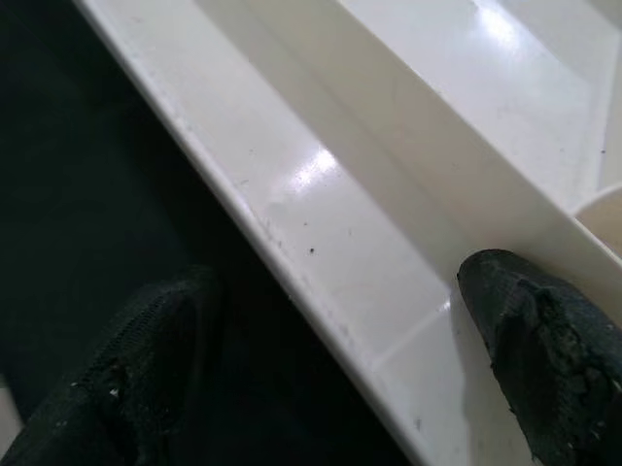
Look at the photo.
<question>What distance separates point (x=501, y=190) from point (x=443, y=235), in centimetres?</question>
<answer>Roughly 2.4 centimetres</answer>
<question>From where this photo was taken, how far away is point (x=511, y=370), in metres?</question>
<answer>Roughly 0.077 metres</answer>
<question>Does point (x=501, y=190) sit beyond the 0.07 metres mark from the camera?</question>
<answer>Yes</answer>
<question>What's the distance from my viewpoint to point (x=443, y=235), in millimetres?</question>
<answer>Roughly 117 millimetres</answer>
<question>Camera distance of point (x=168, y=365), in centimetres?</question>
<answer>Roughly 7.4 centimetres</answer>
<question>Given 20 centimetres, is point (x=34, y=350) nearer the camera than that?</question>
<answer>Yes</answer>
